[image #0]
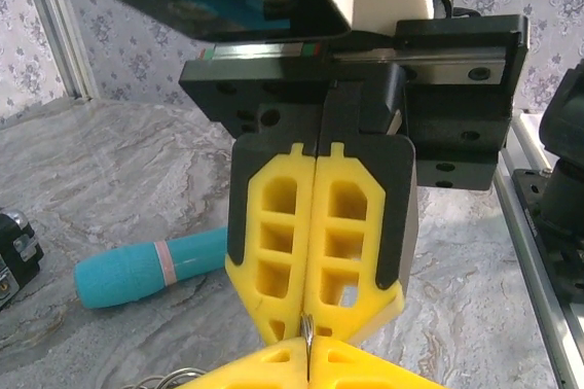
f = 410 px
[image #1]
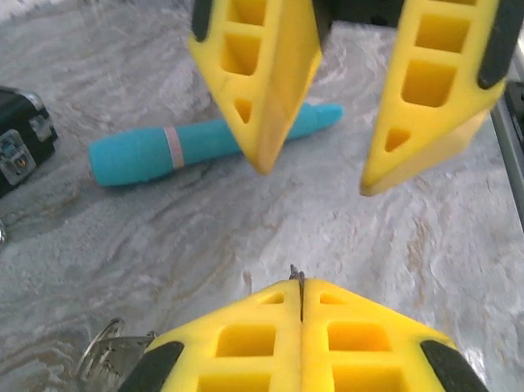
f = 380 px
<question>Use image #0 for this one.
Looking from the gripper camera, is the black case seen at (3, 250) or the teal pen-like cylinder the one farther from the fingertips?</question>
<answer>the black case</answer>
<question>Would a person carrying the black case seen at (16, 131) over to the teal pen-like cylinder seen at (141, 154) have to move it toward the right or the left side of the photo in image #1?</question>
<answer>right</answer>
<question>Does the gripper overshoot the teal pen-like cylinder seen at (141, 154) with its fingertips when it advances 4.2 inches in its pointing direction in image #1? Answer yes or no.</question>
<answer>no</answer>
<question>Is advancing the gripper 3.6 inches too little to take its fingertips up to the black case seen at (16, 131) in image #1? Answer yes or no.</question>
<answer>yes</answer>
